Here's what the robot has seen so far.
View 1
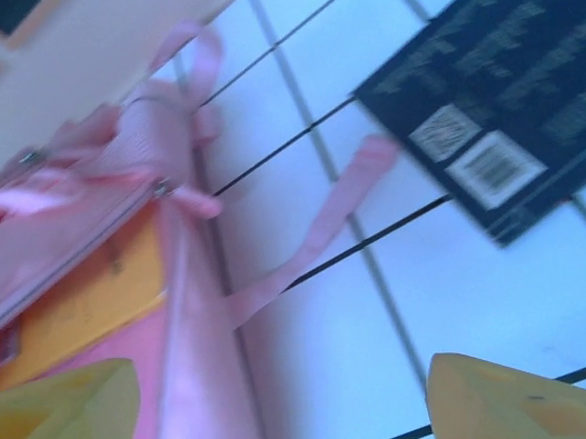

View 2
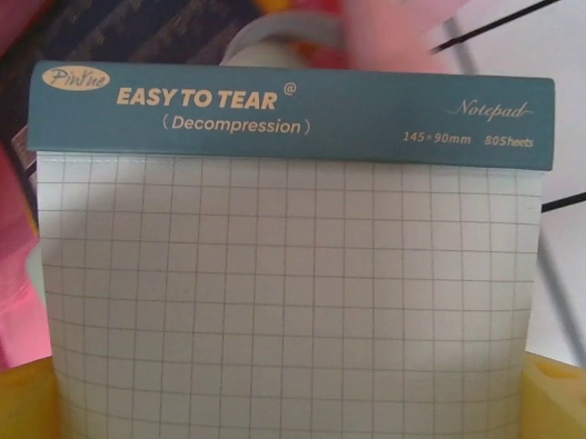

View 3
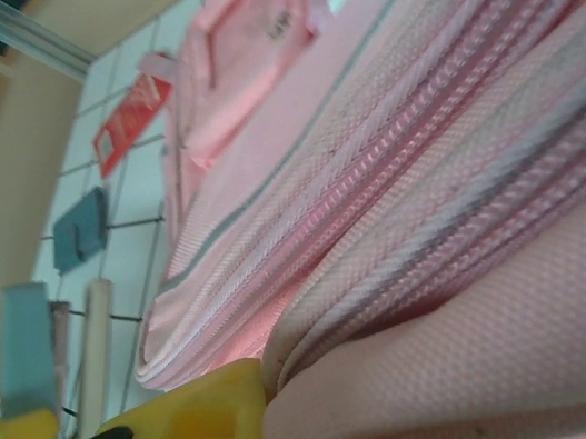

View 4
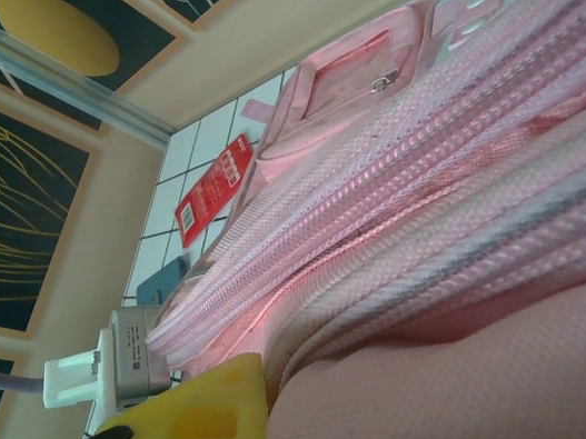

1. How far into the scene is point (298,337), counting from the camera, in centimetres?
From where the picture was taken, point (298,337) is about 9.2 cm away.
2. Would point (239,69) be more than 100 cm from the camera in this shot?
No
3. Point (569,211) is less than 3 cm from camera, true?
No
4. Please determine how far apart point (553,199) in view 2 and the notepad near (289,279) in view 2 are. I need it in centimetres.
In the real scene, point (553,199) in view 2 and the notepad near (289,279) in view 2 are separated by 18.5 cm, point to point.
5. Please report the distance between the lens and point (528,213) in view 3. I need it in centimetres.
The image puts point (528,213) in view 3 at a depth of 8.0 cm.
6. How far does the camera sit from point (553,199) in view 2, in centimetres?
Looking through the camera, point (553,199) in view 2 is about 21.1 cm away.
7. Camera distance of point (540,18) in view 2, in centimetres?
From the lens, point (540,18) in view 2 is about 22.6 cm away.
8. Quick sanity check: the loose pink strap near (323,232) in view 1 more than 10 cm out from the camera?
Yes
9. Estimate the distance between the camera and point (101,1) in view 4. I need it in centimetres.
From the lens, point (101,1) in view 4 is about 55.6 cm away.
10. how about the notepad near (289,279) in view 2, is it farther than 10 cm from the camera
No
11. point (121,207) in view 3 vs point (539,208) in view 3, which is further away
Of point (121,207) in view 3 and point (539,208) in view 3, the one with the larger depth is point (121,207) in view 3.
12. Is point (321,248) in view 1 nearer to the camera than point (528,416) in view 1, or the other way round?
Of point (528,416) in view 1 and point (321,248) in view 1, nearest the camera position is point (528,416) in view 1.
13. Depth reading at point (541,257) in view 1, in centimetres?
Along the camera's viewing axis, point (541,257) in view 1 is 20.6 cm out.
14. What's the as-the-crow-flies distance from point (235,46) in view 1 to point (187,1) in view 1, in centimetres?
Straight-line distance, point (235,46) in view 1 to point (187,1) in view 1: 10.2 cm.
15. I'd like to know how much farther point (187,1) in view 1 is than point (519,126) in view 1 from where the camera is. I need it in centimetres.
The camera's distance to point (187,1) in view 1 is greater than its distance to point (519,126) in view 1 by 22.0 cm.
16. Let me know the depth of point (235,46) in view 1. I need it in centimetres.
Seen from the camera, point (235,46) in view 1 lies at a depth of 39.5 cm.
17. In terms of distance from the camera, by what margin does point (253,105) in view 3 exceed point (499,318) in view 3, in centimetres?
The distance from the camera to point (253,105) in view 3 exceeds that to point (499,318) in view 3 by 18.5 cm.
